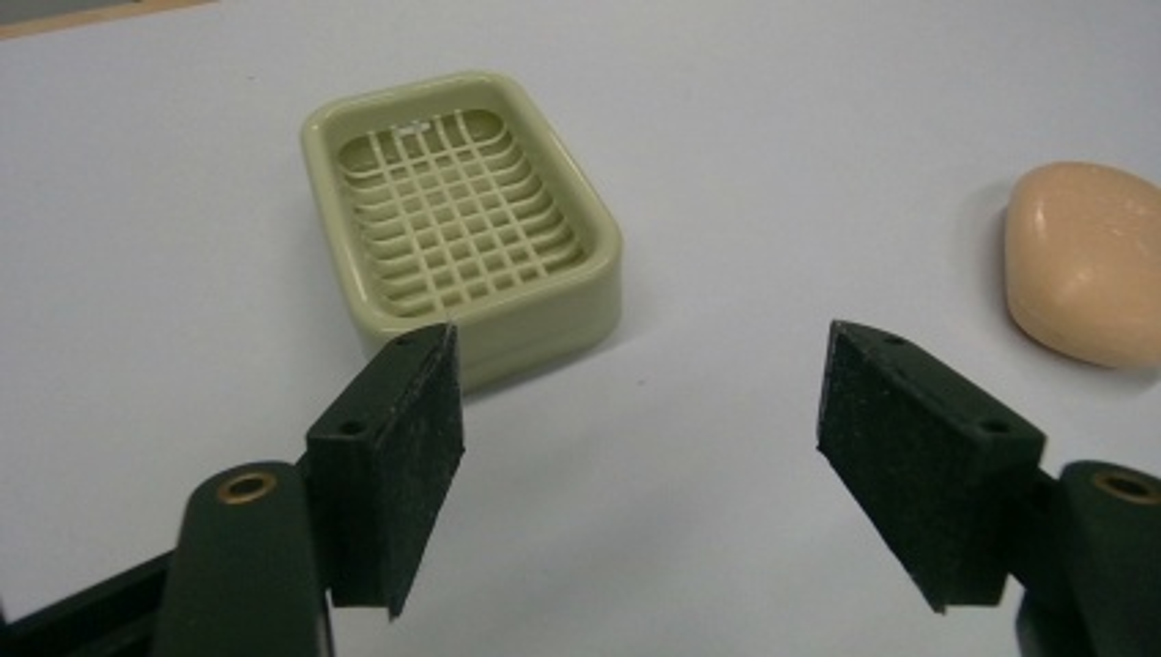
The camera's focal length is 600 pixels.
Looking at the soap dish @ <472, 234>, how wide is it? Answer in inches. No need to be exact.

Roughly 3in.

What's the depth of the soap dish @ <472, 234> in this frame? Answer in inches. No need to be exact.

Roughly 8in.

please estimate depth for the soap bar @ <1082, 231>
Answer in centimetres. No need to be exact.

Roughly 20cm.

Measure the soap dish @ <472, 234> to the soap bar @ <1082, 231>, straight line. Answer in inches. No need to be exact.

Roughly 8in.

